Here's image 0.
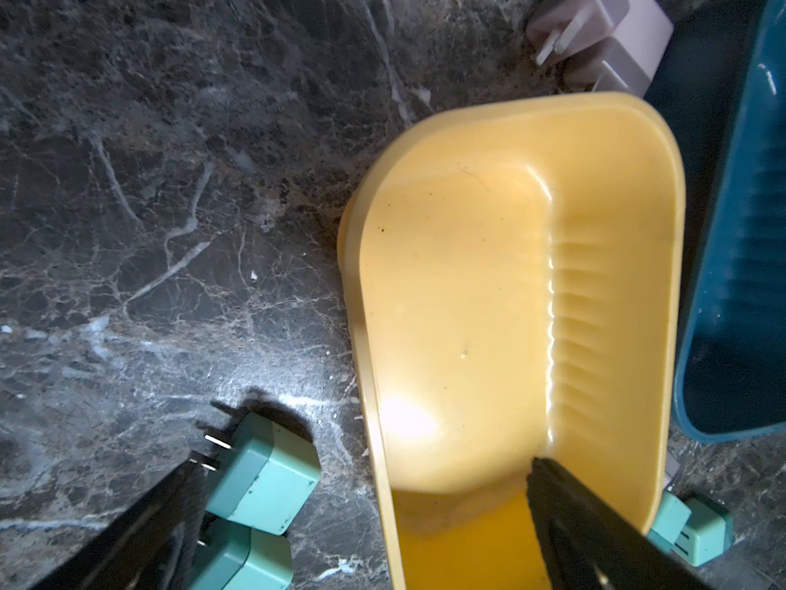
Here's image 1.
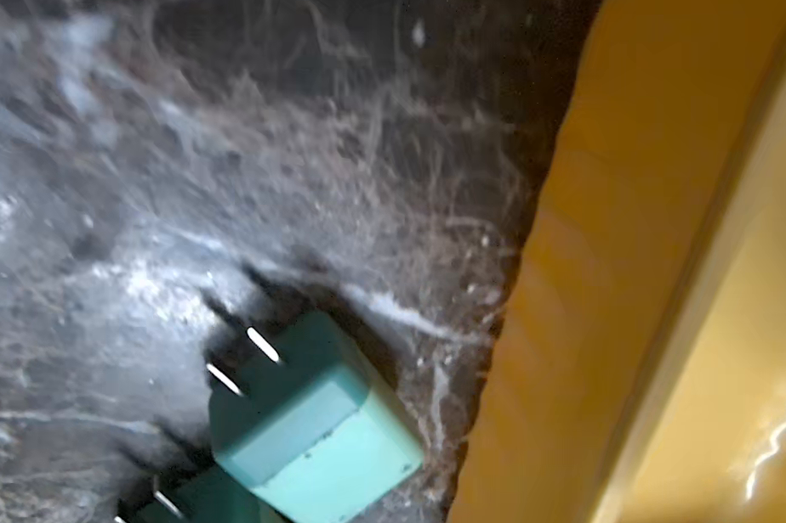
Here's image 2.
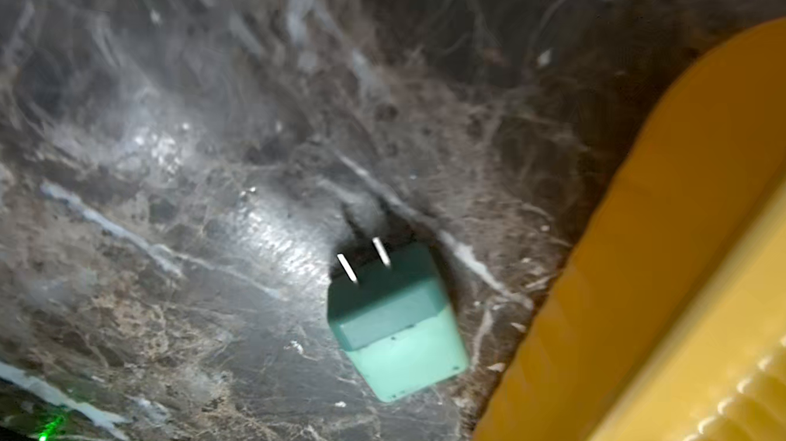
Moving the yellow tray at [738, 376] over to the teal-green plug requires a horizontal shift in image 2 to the left.
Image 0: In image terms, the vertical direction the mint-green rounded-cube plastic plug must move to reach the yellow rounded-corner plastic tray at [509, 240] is up.
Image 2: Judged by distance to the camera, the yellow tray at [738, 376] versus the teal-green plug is farther.
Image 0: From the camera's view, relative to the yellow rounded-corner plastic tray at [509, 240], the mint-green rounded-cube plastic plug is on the left.
